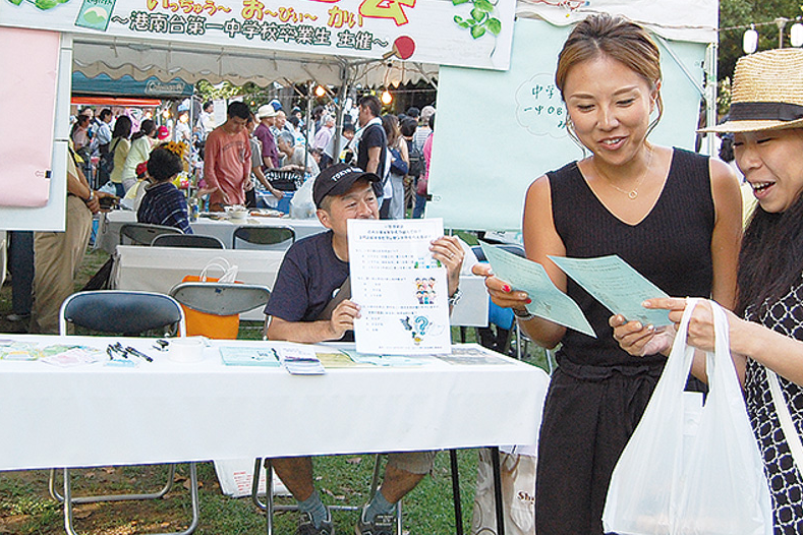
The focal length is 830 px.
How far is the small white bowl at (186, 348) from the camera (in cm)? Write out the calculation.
Edges: (167, 348), (204, 348)
True span ≈ 13.1 cm
Span in the image = 204 - 167 = 37 px
Distance = focal length × true span / span in the image = 830 × 13.1 / 37 = 293.9 cm
